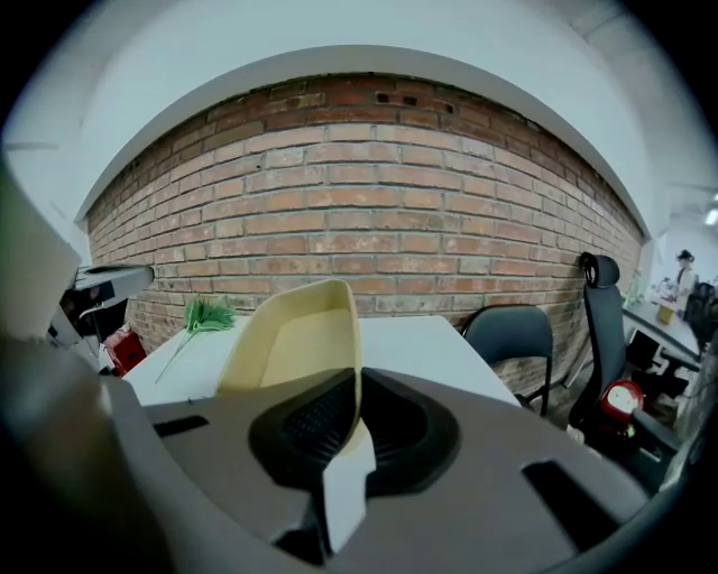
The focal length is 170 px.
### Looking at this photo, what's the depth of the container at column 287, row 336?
17.5 centimetres

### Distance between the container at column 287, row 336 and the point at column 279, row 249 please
33.1 centimetres

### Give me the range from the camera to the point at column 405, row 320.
47.3 centimetres

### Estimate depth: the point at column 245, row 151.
34.8 centimetres

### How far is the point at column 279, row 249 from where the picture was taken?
43.3 centimetres

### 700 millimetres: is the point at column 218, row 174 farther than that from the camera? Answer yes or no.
No

